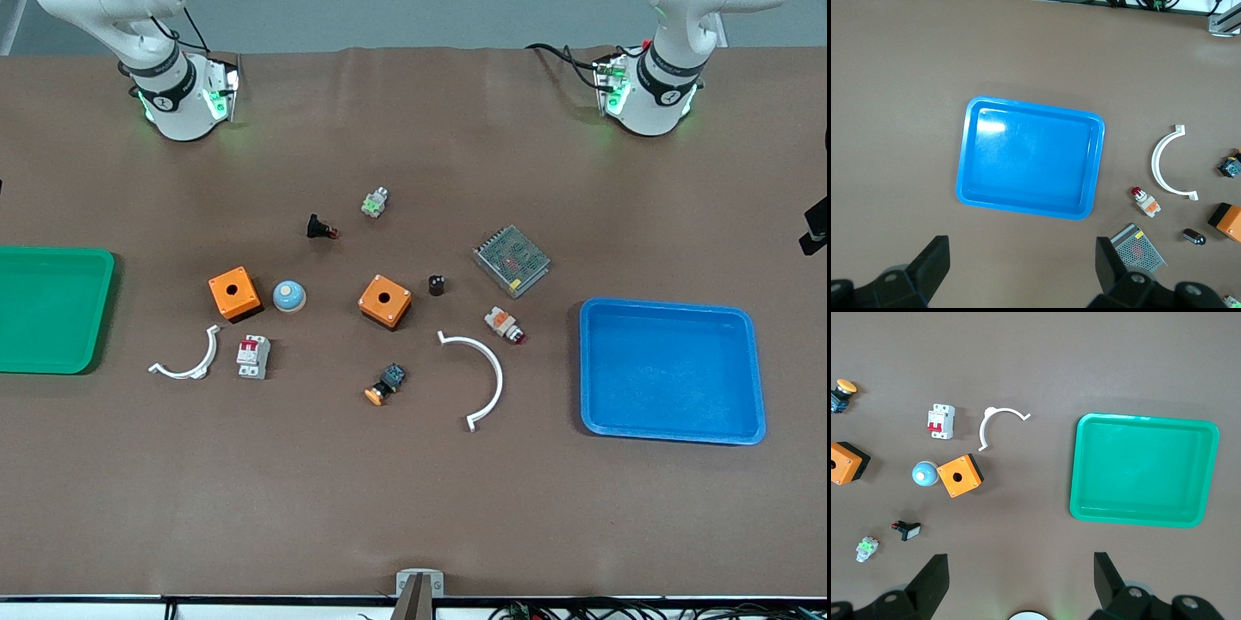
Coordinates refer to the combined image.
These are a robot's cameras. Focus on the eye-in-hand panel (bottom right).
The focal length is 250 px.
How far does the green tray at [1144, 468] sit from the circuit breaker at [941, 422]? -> The actual distance between the circuit breaker at [941, 422] and the green tray at [1144, 468] is close to 49.6 centimeters.
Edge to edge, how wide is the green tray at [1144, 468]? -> The green tray at [1144, 468] is roughly 32.9 centimeters across.
